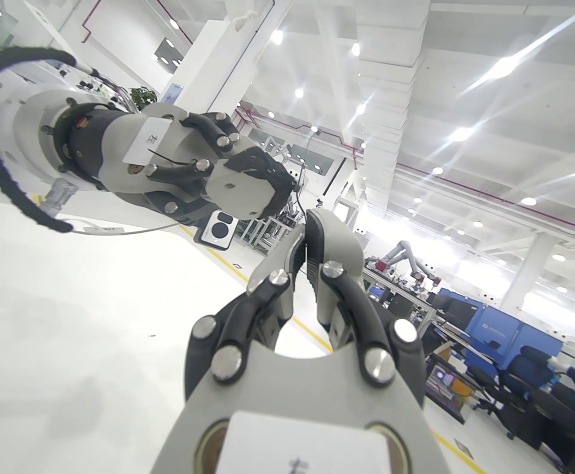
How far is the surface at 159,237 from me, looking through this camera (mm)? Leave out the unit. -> 746
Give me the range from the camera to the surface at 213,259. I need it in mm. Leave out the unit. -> 2602
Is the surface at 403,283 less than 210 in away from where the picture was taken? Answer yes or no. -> Yes
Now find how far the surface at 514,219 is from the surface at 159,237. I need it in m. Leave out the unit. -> 7.632
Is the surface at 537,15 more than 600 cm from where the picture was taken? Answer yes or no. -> No
